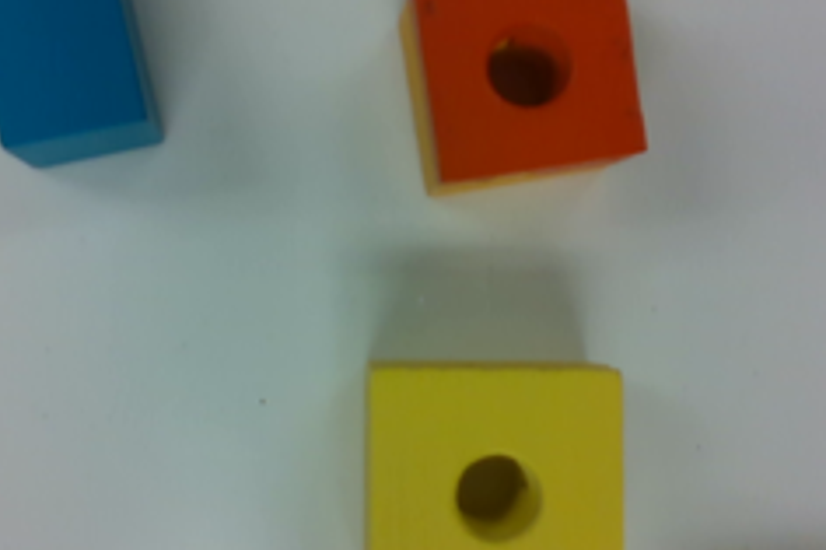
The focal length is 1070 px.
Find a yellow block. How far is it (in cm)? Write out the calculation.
Location: (495, 460)
Edge pixels: (369, 495), (621, 495)
Apparent size = 621 - 369 = 252 px
Actual size ≈ 4.9 cm
Depth = focal length · actual size / apparent size = 1070 · 4.9 / 252 = 20.8 cm
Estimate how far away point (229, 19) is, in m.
0.235
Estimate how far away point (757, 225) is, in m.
0.240
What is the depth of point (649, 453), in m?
0.240
